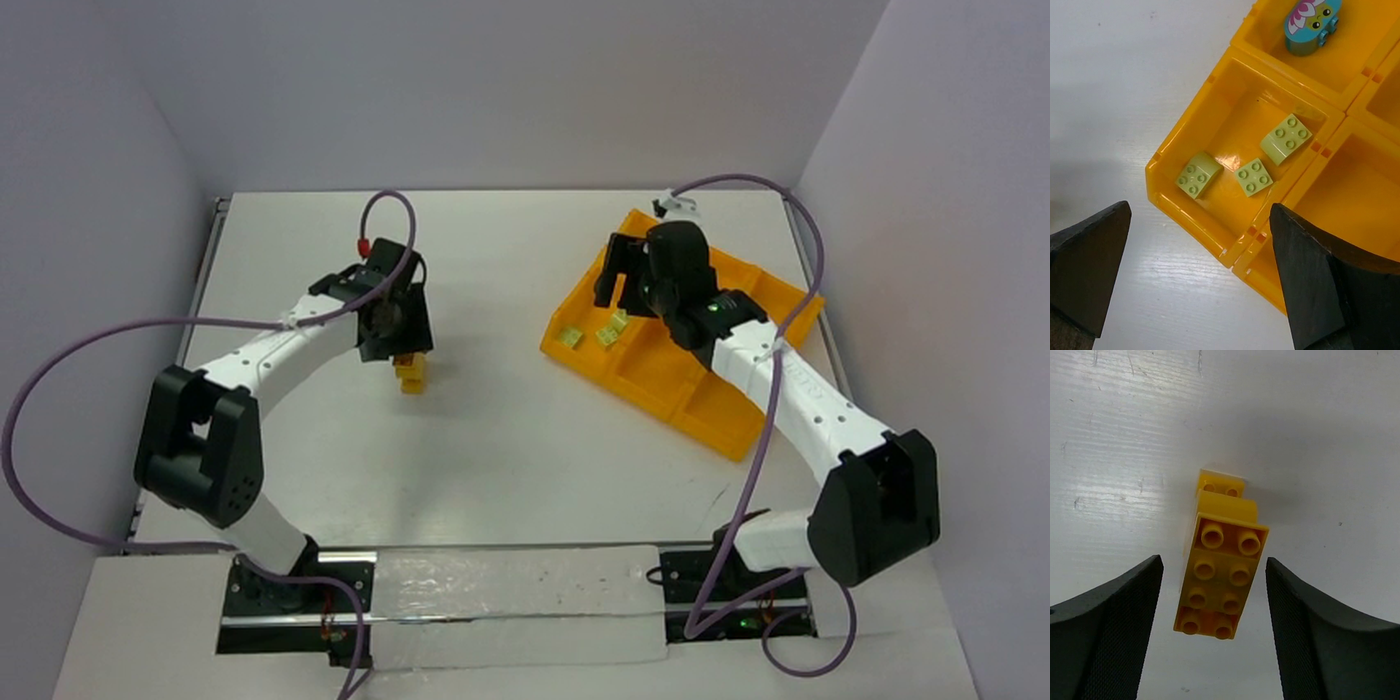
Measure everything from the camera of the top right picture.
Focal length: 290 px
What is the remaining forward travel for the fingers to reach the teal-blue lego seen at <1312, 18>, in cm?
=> Roughly 21.5 centimetres ahead of the tips.
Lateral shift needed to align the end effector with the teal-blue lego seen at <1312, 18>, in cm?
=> 10.5 centimetres right to line up with the teal-blue lego seen at <1312, 18>.
